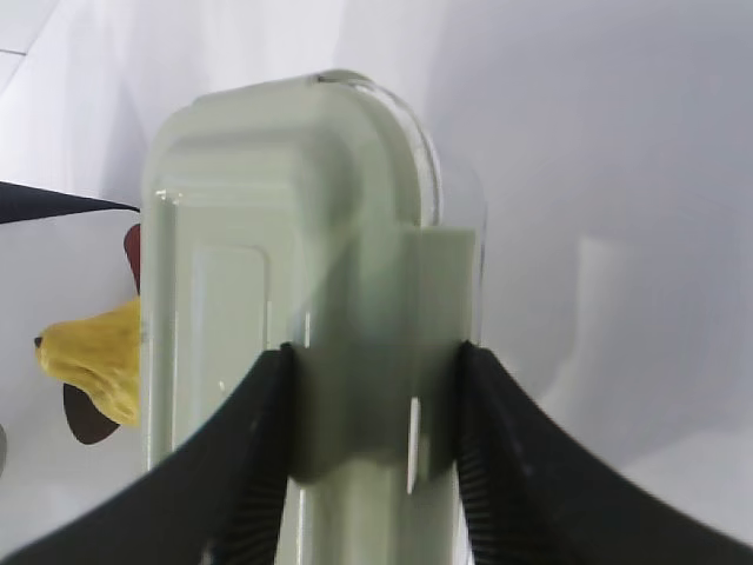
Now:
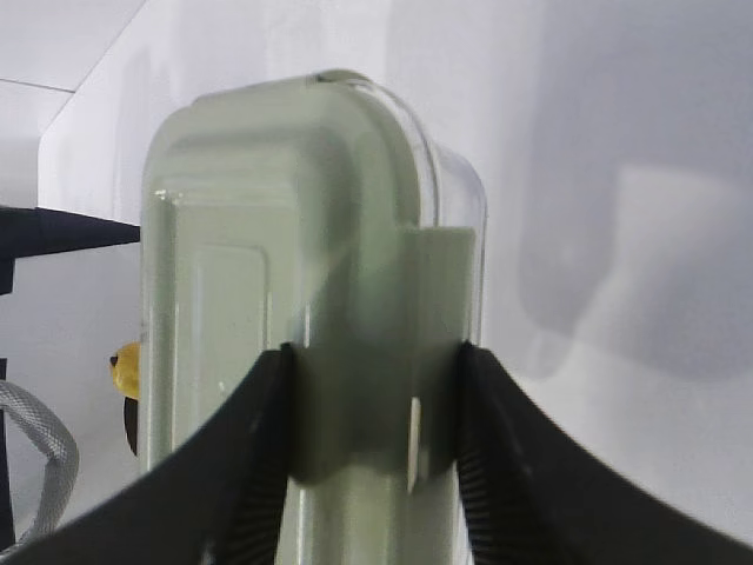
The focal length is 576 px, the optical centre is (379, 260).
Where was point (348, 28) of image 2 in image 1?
out of view
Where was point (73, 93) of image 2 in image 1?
[24, 56]
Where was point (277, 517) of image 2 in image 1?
on the gripper
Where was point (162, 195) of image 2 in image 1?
moved
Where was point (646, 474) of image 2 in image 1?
hidden
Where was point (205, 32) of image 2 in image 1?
out of view
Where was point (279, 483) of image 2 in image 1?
on the gripper
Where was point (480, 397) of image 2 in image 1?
on the gripper
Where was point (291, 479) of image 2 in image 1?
on the gripper
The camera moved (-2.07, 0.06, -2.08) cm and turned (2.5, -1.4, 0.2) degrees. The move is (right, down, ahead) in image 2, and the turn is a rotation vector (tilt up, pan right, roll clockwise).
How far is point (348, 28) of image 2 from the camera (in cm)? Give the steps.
In image 1: out of view, so can't triangulate
Depth by eye ≈ 29.7 cm
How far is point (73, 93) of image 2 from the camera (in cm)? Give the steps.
In image 1: (24, 56)
Lens distortion: small
Corrected for the turn = (24, 56) rotated by (-2.5, 1.4, -0.2) degrees = (47, 88)
Parallax in x = 47 − 73 = -26 px
Pixels from centre = 47 − 379 = -332 px
Depth = (focal length × move right − pixels from centre × move ahead) / parallax = (576 × (-2.07) − (-332) × (-2.08)) / (-26) = (-1192.32 − 690.56) / (-26) = -1882.88 / (-26) = 72.4 cm
